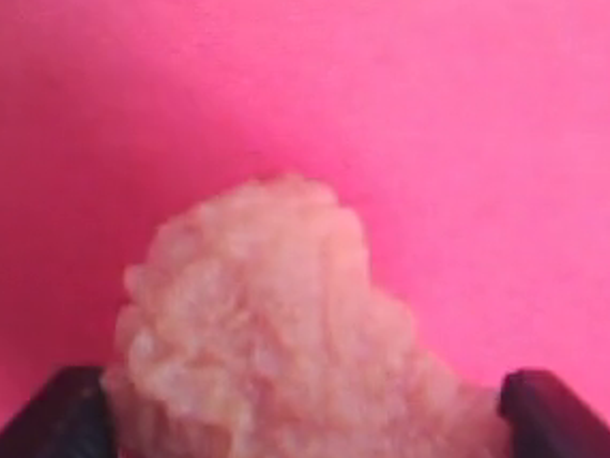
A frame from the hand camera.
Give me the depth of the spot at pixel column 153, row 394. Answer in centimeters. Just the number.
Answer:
10.5
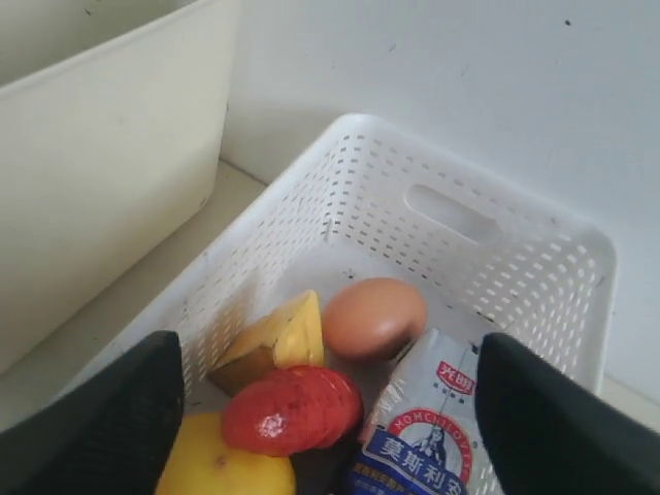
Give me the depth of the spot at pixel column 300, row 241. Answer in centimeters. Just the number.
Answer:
28.1
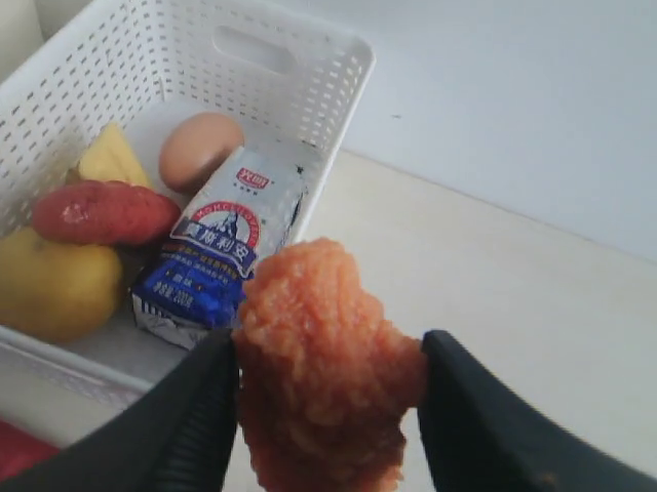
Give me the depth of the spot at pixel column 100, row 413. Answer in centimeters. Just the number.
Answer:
23.7
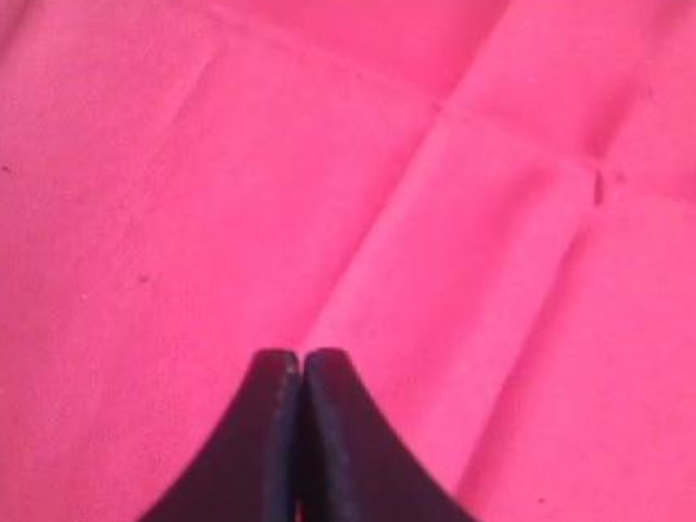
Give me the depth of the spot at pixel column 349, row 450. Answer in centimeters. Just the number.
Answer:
9.0
